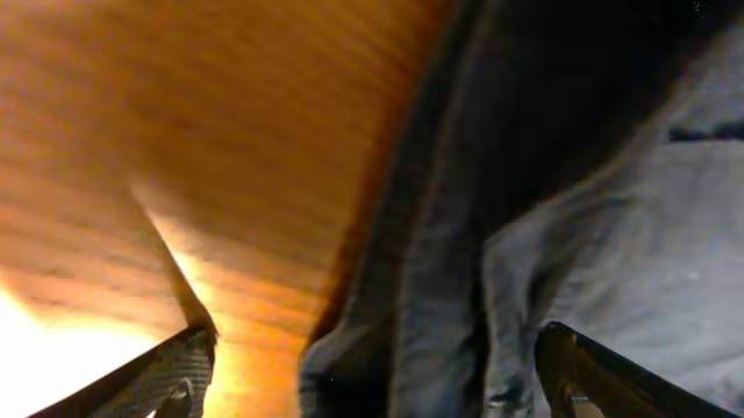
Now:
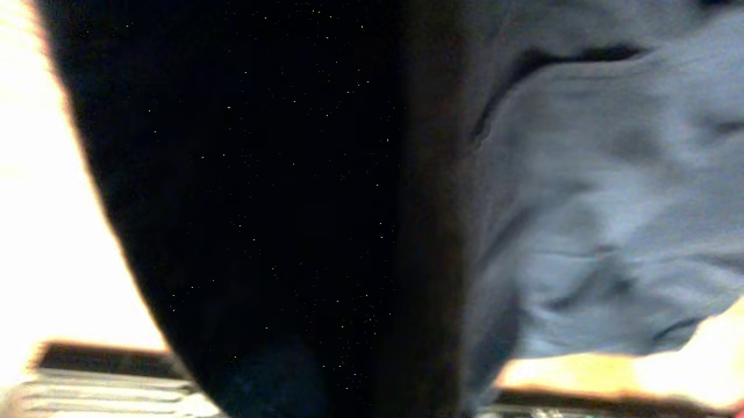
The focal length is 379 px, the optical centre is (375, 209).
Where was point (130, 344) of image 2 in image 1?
out of view
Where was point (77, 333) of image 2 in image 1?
out of view
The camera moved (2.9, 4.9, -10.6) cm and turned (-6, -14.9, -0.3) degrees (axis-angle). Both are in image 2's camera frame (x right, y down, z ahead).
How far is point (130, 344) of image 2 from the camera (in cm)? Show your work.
In image 1: out of view, so can't triangulate
Depth by eye ≈ 29.0 cm
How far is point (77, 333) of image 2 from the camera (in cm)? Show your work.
In image 1: out of view, so can't triangulate
Depth by eye ≈ 27.6 cm
